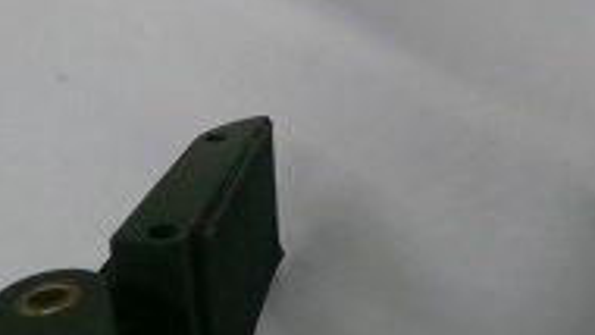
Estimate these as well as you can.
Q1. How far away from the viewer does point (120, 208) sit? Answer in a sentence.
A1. Point (120, 208) sits about 10.8 cm away.

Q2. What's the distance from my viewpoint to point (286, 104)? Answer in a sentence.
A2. I'd estimate 12.5 cm.

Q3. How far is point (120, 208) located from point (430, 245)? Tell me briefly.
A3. 4.8 cm or so.

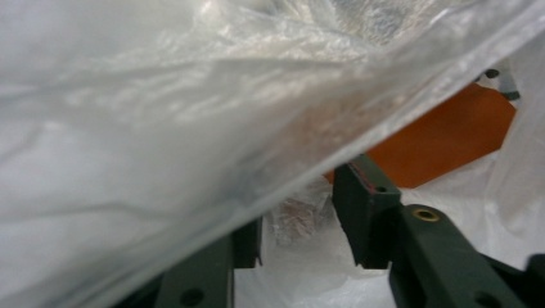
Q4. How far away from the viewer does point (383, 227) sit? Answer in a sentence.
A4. Point (383, 227) sits about 7.2 cm away.

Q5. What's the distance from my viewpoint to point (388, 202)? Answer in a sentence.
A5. I'd estimate 7.1 cm.

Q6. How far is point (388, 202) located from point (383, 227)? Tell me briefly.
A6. 0.7 cm or so.

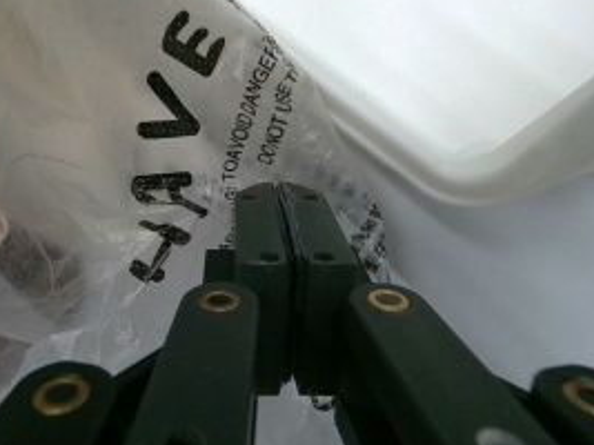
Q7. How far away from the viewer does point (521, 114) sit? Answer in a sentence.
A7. Point (521, 114) sits about 13.4 cm away.

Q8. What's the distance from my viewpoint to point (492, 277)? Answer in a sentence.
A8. I'd estimate 12.0 cm.

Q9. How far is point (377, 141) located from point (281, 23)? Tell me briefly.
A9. 5.6 cm or so.

